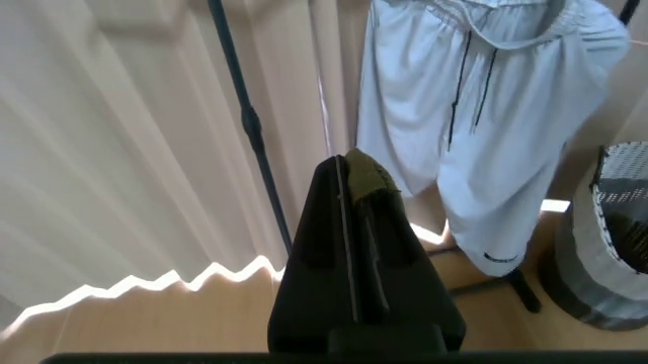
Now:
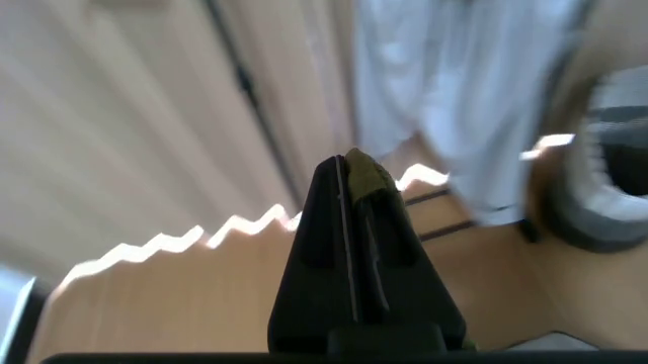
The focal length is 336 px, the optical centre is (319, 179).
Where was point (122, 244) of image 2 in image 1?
[85, 285]
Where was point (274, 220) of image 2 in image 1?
[260, 270]
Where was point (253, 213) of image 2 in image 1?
[237, 262]
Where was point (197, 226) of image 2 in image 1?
[173, 272]
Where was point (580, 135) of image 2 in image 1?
[583, 204]
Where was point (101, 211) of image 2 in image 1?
[73, 247]
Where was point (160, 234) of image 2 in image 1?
[130, 276]
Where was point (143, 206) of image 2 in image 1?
[120, 244]
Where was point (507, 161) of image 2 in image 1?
[514, 226]
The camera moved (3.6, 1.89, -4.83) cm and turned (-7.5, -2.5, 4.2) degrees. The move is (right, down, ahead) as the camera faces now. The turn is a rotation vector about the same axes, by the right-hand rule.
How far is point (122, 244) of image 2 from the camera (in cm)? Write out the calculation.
Same point in image 1: (85, 285)
Lens distortion: small
Without the rotation = (85, 285) rotated by (7.5, 2.5, -4.2) degrees = (120, 251)
Disparity in y = 251 - 244 = 7 px, too small to triangulate
Depth: about 143.1 cm
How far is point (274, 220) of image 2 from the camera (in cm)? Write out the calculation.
Same point in image 1: (260, 270)
Lens distortion: small
Without the rotation = (260, 270) rotated by (7.5, 2.5, -4.2) degrees = (281, 227)
Disparity in x = 281 - 274 = 7 px, too small to triangulate
Depth: about 146.3 cm
